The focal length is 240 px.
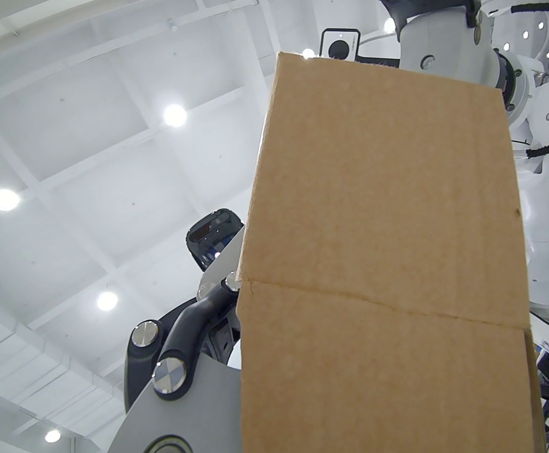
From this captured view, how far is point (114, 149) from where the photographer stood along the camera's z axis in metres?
3.232

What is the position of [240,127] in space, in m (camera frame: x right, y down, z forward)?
(-0.612, -1.623, 3.810)

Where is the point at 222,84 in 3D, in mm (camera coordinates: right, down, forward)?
(-834, -2163, 3445)

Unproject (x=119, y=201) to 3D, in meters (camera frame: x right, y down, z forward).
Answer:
(-2.457, -0.378, 3.597)

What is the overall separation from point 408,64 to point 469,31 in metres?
0.036

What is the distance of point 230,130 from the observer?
377.6 cm

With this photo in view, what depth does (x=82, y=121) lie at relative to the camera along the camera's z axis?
2957mm

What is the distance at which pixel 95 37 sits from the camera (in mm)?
2605

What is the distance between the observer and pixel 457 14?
11.7 cm

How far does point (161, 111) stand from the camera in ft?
10.845

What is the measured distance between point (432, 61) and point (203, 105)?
3.944 m

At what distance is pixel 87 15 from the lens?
251.0 cm

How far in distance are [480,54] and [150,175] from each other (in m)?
4.116

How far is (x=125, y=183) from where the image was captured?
11.540 ft

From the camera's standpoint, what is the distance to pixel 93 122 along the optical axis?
3008 millimetres

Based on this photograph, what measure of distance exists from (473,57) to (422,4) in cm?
4.4
